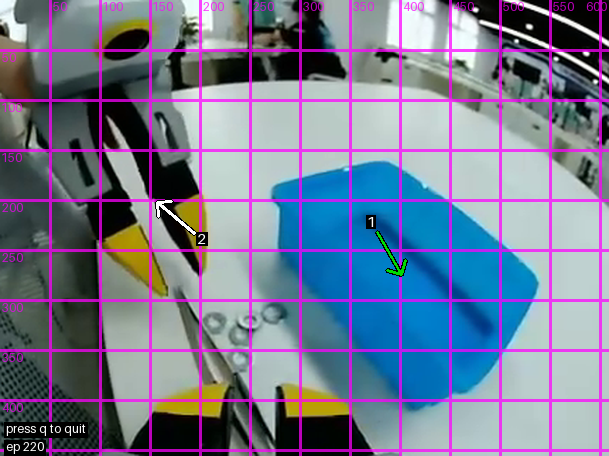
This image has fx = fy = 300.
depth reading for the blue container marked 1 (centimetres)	21.9
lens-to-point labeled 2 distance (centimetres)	15.9
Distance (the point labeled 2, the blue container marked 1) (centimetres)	17.8
